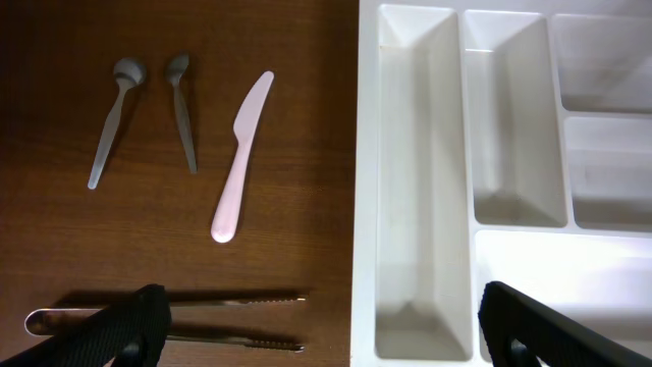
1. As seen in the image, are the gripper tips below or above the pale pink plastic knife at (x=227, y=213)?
Below.
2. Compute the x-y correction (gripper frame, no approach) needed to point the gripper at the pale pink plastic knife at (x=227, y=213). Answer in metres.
Left: 0.089 metres; down: 0.083 metres.
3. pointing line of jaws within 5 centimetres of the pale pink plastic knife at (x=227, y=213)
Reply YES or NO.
NO.
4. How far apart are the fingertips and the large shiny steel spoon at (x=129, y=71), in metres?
0.332 metres.
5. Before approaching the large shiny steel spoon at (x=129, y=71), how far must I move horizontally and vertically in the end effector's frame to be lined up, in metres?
Left: 0.194 metres; up: 0.030 metres.
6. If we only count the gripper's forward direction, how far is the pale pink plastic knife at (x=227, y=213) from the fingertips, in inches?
7.4 inches.
